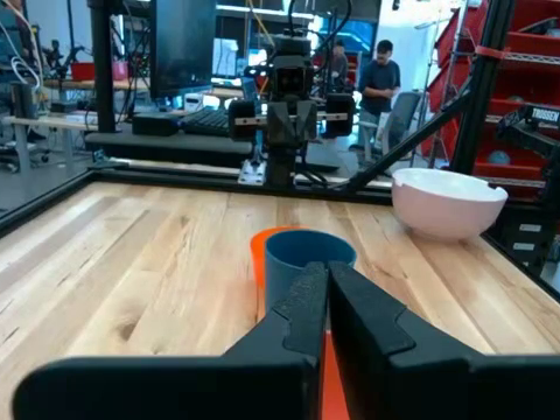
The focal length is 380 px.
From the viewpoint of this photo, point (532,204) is 2.6 ft away.
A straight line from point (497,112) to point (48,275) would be 7.5 ft long.
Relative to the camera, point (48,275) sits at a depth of 1.4 ft.
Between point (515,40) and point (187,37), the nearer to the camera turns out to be point (187,37).
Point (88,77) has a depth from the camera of 13.1 ft.
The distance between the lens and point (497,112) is 6.8 ft.
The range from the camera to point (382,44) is 14.7 ft.
